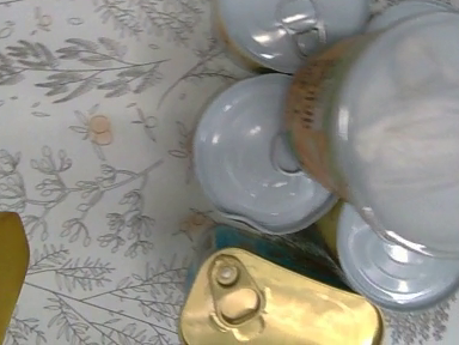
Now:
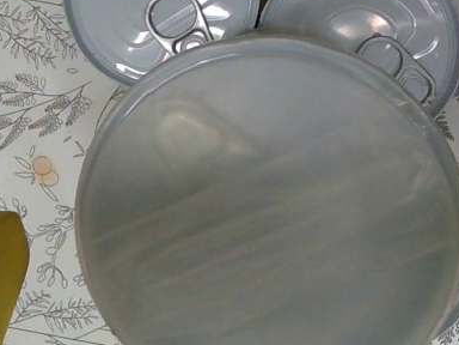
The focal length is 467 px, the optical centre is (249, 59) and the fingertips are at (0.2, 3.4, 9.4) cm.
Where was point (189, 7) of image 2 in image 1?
[312, 12]
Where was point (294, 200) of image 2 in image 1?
out of view
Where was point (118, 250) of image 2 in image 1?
[376, 123]
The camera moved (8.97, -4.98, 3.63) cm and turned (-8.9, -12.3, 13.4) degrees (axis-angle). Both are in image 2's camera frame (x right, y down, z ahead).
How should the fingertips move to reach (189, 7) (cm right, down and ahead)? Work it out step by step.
Match in image 1: (312, 12)
Lens distortion: small
Without the rotation = (312, 12) rotated by (8.9, 12.3, -13.4) degrees = (399, -94)
Shift in x = 399 − 189 = 210 px
Pixels from centre = 399 − 249 = 150 px
Depth = (focal length × move right − pixels from centre × move ahead) / shift = (467 × 8.97 − 150 × 3.63) / 210 = (4188.99 − 544.5) / 210 = 3644.49 / 210 = 17.4 cm
Right of the camera = (x − centre x) × depth / focal length = (189 − 249) × 17.4 / 467 = -2.2 cm
Down from the camera = (y − centre y) × depth / focal length = (7 − 59) × 17.4 / 467 = -1.9 cm
From the fingertips = (right, down, depth) − fingertips = (-2.2, -1.9, 17.4) − (0.2, 3.4, 9.4) = (-2.4, -5.3, 8.0) cm
Is that point where the fingertips would close? no
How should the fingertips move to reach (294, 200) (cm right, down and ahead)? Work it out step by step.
Match in image 1: out of view, so can't triangulate
Estimated depth ≈ 8.4 cm
Right of the camera = (x − centre x) × depth / focal length = (294 − 249) × 8.4 / 467 = 0.8 cm
Down from the camera = (y − centre y) × depth / focal length = (200 − 59) × 8.4 / 467 = 2.5 cm
From the fingertips = (right, down, depth) − fingertips = (0.8, 2.5, 8.4) − (0.2, 3.4, 9.4) = (0.6, -0.9, -1.0) cm
Is that point where the fingertips would close? maybe
